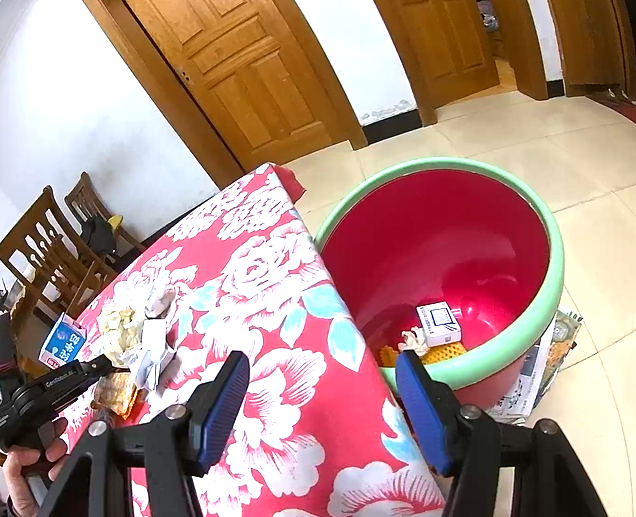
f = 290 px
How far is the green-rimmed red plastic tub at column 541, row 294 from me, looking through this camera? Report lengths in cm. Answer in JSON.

{"value_cm": 13.5}

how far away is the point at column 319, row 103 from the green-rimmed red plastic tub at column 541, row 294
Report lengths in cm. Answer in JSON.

{"value_cm": 179.7}

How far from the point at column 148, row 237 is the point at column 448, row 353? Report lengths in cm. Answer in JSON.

{"value_cm": 233.2}

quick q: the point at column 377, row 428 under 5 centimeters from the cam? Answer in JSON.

{"value": false}

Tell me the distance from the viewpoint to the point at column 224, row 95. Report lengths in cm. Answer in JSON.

{"value_cm": 160.7}

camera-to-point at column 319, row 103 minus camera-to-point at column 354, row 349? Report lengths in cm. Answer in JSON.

{"value_cm": 146.8}

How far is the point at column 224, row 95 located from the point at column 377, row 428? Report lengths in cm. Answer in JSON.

{"value_cm": 198.9}

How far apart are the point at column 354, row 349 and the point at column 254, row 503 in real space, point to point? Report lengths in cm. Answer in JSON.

{"value_cm": 11.0}

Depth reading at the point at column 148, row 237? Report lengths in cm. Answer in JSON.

{"value_cm": 205.8}

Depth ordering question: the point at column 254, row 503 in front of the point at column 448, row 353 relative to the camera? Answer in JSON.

{"value": true}

